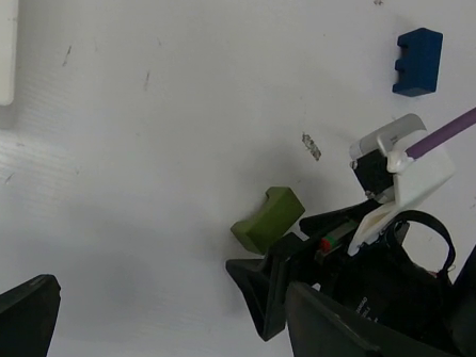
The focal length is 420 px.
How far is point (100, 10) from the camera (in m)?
0.321
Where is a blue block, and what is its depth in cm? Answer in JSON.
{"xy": [419, 45], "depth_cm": 41.7}
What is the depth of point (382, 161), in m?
0.224
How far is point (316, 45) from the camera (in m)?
0.400
